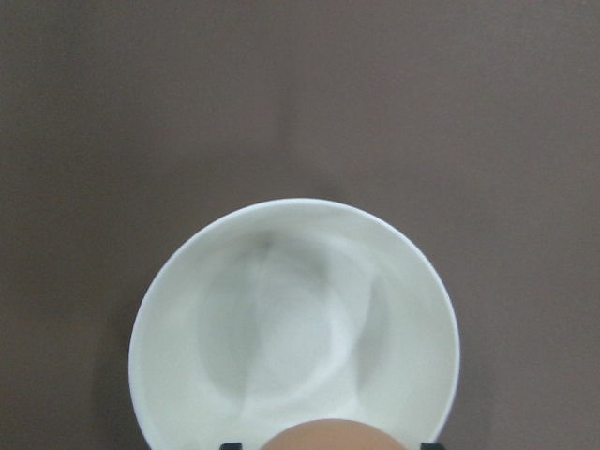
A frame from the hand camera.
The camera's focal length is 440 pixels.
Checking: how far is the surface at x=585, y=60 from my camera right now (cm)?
around 21.6 cm
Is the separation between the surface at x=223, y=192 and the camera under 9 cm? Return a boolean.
false
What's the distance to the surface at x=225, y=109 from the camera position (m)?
around 0.203 m
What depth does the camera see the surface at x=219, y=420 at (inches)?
around 7.7 in
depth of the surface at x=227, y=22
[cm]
around 20.1 cm
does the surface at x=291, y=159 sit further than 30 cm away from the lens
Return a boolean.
false
